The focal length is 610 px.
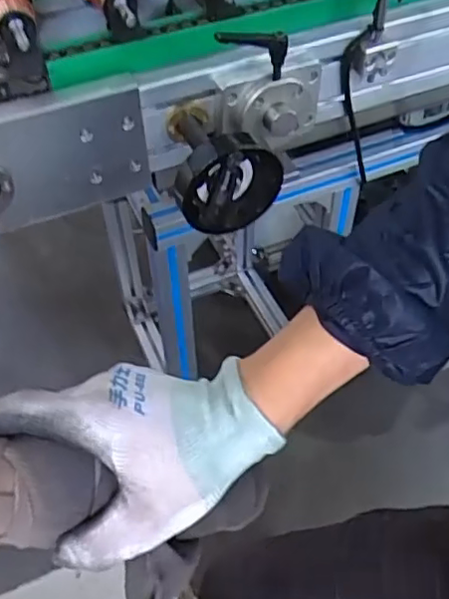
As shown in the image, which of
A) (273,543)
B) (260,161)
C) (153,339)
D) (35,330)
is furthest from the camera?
(35,330)

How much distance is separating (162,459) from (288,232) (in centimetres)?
105.0

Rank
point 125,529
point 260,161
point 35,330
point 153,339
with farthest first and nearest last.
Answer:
point 35,330, point 153,339, point 260,161, point 125,529

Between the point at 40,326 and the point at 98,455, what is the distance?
1.203 m

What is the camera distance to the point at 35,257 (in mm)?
1514

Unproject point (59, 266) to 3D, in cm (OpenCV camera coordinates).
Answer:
(-41.2, -8.2, 152.2)

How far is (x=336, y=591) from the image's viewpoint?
23.25 inches

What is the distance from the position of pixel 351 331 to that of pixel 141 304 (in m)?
0.956

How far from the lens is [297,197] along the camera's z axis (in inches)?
30.69

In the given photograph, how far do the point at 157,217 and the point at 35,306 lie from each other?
0.864 m

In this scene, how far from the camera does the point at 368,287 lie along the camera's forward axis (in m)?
0.323

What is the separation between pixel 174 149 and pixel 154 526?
385 mm

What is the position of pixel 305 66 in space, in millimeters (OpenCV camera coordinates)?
(78, -225, 581)

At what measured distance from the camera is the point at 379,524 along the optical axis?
1.984ft

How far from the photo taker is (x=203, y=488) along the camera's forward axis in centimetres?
32.8

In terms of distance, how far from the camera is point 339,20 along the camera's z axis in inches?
24.34

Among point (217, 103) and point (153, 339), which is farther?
point (153, 339)

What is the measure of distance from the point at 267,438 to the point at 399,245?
4.95 inches

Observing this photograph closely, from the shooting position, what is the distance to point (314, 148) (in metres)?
0.768

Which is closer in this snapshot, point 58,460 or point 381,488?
point 58,460

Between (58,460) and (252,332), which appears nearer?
(58,460)

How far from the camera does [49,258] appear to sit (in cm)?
151.8

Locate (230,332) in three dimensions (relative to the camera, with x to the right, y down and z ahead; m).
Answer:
(0.014, 0.078, 1.481)
